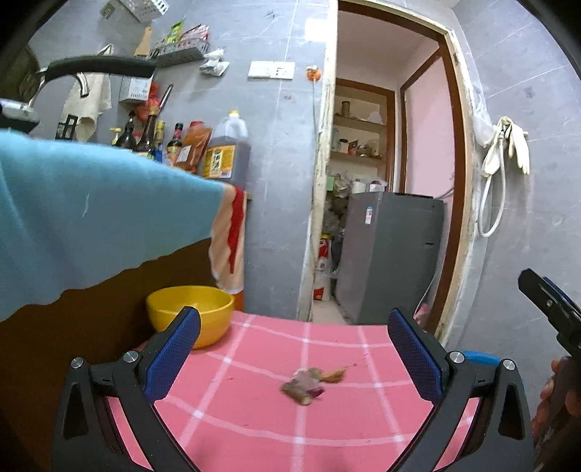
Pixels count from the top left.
From the pink checked cloth near (254, 406) to the trash scrap near (309, 385) it is 69 millimetres.
From the spot at pixel (314, 137) to the yellow bowl near (213, 325) it is 676 millimetres.
From the spot at pixel (119, 194) to the spot at pixel (431, 271) it is 1461 millimetres.
From the spot at pixel (167, 315) to the spot at pixel (242, 272) it is 378 millimetres.
From the spot at pixel (267, 359) to the spot at pixel (197, 129) it is 664 millimetres.
